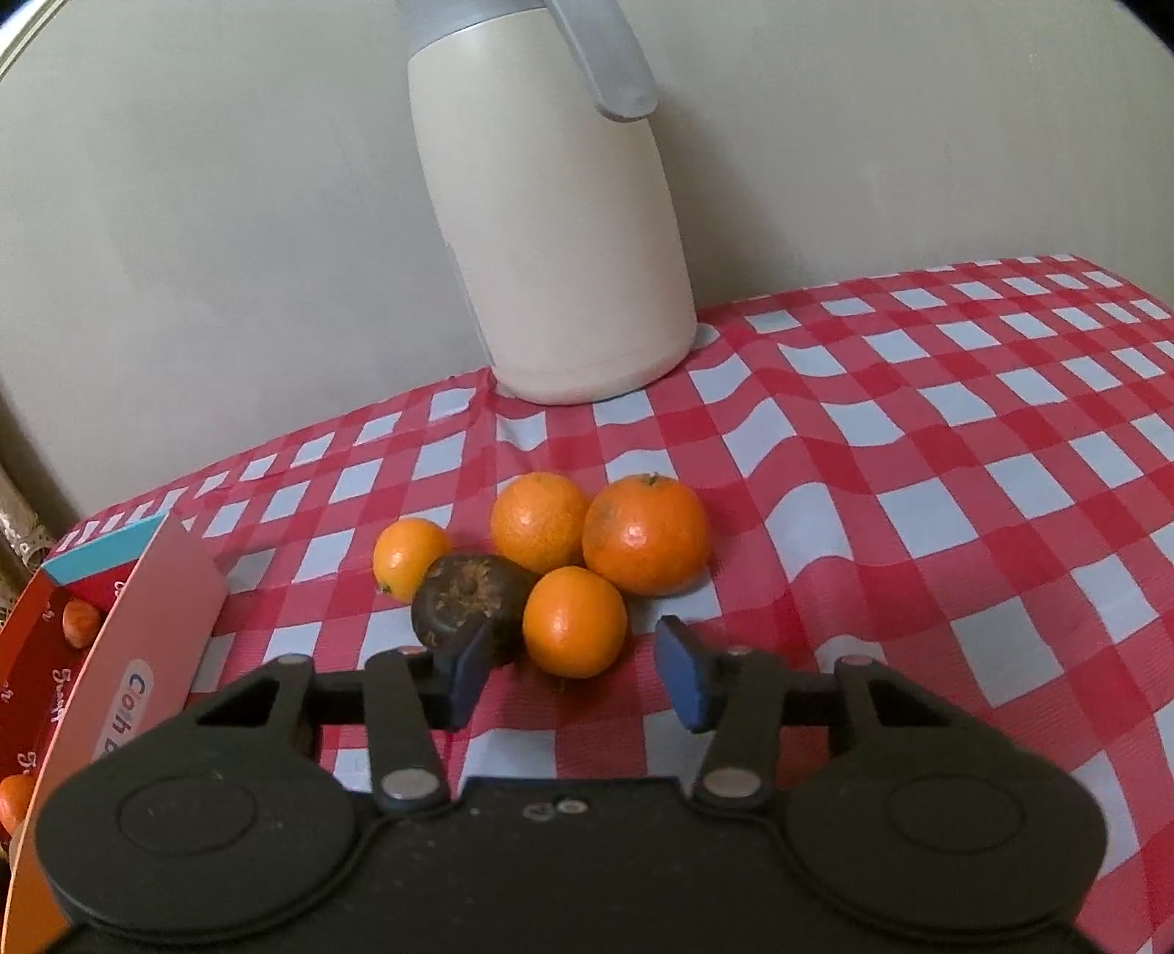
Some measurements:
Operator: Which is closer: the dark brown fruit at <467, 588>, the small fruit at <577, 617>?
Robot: The small fruit
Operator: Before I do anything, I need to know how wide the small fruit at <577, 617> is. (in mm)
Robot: Around 30 mm
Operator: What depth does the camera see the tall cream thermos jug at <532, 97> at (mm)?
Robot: Around 194 mm
